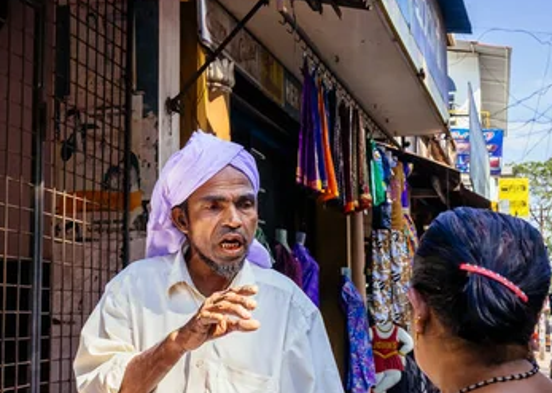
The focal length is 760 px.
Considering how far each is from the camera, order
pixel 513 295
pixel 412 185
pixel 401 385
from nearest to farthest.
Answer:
pixel 513 295 < pixel 401 385 < pixel 412 185

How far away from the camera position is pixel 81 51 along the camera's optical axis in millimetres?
4302

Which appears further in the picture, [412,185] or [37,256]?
[412,185]

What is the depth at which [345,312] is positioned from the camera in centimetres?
715

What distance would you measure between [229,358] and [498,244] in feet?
3.49

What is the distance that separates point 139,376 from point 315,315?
2.12 feet

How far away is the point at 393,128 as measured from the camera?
399 inches

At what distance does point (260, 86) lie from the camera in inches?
245

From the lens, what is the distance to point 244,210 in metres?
2.48

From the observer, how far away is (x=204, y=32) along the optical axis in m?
4.79

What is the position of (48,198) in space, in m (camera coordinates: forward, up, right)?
(4.05, -0.01, -1.24)

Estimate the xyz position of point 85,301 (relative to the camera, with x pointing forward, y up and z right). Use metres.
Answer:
(4.18, -0.59, -1.08)

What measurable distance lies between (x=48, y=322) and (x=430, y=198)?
9701 millimetres

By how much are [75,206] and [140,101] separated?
0.75 metres

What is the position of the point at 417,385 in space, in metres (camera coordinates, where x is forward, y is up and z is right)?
(7.31, -1.81, 1.34)

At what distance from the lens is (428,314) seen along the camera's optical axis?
1.51 meters

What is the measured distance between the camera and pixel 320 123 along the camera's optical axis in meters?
6.11

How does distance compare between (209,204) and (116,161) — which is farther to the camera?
(116,161)

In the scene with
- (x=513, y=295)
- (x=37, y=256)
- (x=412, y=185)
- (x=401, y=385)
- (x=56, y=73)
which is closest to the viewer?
(x=513, y=295)

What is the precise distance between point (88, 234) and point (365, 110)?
5.34 metres

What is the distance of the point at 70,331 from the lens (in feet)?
13.3

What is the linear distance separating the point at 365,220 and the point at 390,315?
1.84 m
